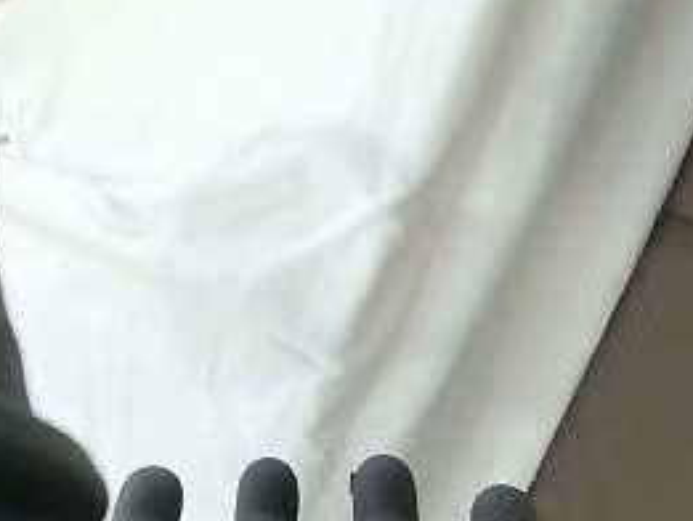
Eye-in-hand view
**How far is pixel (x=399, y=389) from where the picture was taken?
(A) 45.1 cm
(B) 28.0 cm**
A

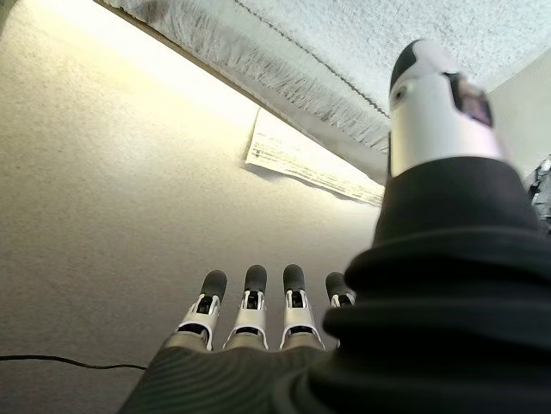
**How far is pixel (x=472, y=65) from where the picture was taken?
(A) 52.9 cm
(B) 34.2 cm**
B

